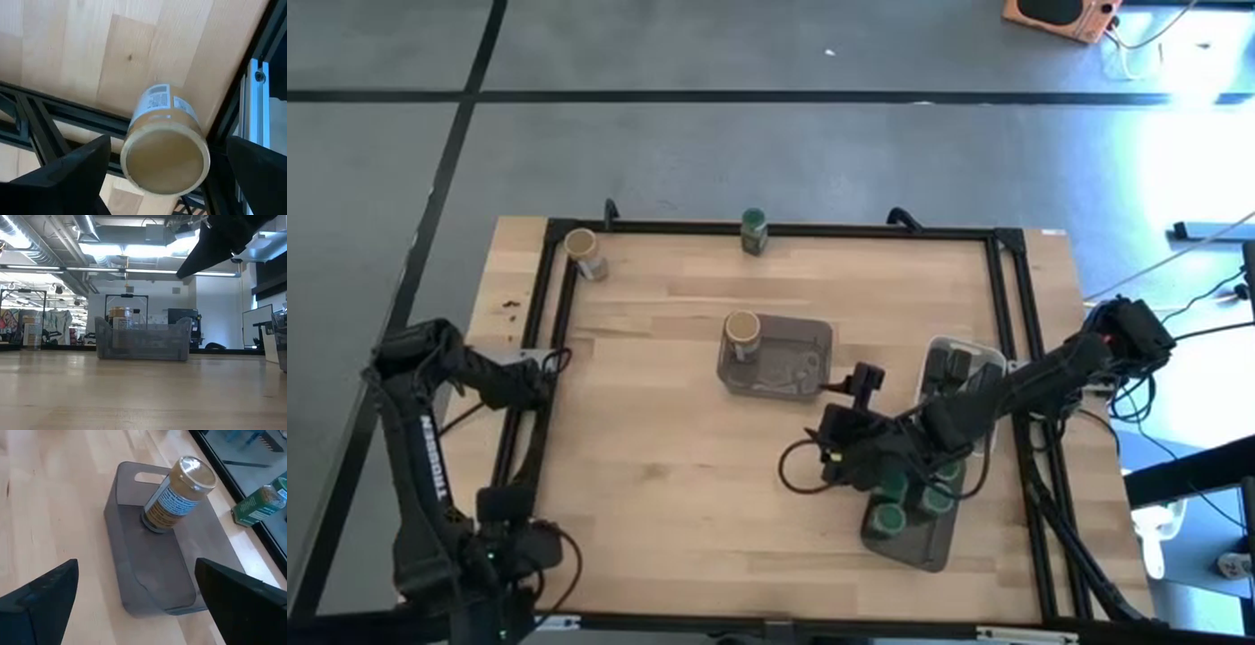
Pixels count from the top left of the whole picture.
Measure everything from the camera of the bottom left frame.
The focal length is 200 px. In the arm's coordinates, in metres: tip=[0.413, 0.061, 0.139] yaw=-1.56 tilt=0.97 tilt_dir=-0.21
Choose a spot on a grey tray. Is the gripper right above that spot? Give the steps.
Grey tray: pixel (165, 573)
Where the gripper would land: (86, 618)
Gap right in the image ≈ 0.114 m
Gap up in the image ≈ 0.071 m
Image right, in the arm's axes = (cos(yaw), sin(yaw)) = (cos(-1.56), sin(-1.56)) = (0.011, -1.000)
Image up, in the arm's axes = (-sin(yaw), cos(yaw)) = (1.000, 0.011)
Move = gap right * image right + gap up * image up = 0.114 * (0.011, -1.000) + 0.071 * (1.000, 0.011) = (0.072, -0.113) m
Goal = tip + move = (0.413, 0.061) + (0.072, -0.113) = (0.485, -0.052) m
Distance to move = sqrt(0.072^2 + (-0.113)^2) = 0.134 m
Lined up (within 0.02 m)? 0.134 >= 0.02, so no
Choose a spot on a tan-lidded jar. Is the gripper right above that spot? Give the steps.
Tan-lidded jar: pixel (177, 496)
Where the gripper would land: (86, 618)
Gap right in the image ≈ 0.088 m
Gap up in the image ≈ 0.138 m
Image right, in the arm's axes = (cos(yaw), sin(yaw)) = (cos(-1.56), sin(-1.56)) = (0.011, -1.000)
Image up, in the arm's axes = (-sin(yaw), cos(yaw)) = (1.000, 0.011)
Move = gap right * image right + gap up * image up = 0.088 * (0.011, -1.000) + 0.138 * (1.000, 0.011) = (0.139, -0.086) m
Goal = tip + move = (0.413, 0.061) + (0.139, -0.086) = (0.552, -0.025) m
Distance to move = sqrt(0.139^2 + (-0.086)^2) = 0.163 m
Lined up (within 0.02 m)? 0.163 >= 0.02, so no
